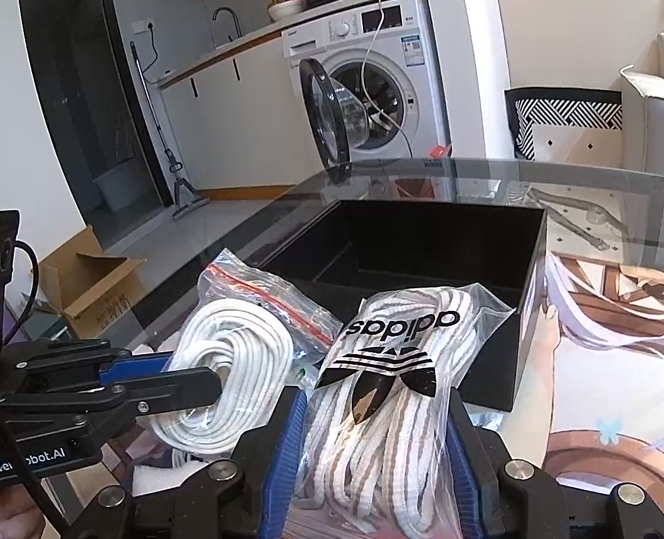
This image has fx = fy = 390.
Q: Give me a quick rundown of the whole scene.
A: Two black gripper arms with blue pads are working over a glass table, with bagged white cords and an open black box in front of them. A cardboard box sits off to the left. Behind the table are a counter with a faucet, an open washing machine and a dark doorway.
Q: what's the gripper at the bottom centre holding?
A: a clear adidas bag of striped laces or cord
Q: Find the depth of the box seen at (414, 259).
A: The estimated depth of the box seen at (414, 259) from the camera is 318 mm.
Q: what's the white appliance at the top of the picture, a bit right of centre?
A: It's a front-loading washing machine with its round door open.
